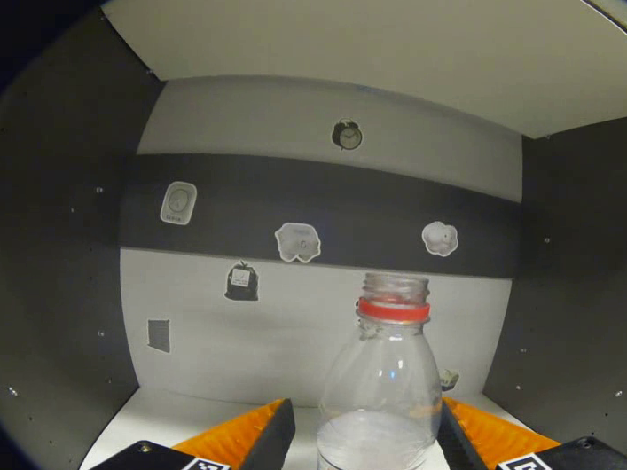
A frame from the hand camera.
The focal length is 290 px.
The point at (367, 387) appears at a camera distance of 10.2 centimeters.
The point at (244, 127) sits 27.4 centimeters from the camera.
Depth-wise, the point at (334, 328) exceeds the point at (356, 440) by 19.3 centimeters.
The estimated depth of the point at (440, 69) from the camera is 21.4 centimeters.
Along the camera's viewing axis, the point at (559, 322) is 21.0 centimeters out.
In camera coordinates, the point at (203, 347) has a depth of 28.0 centimeters.
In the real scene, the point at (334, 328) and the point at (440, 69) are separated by 32.4 centimeters, point to point.
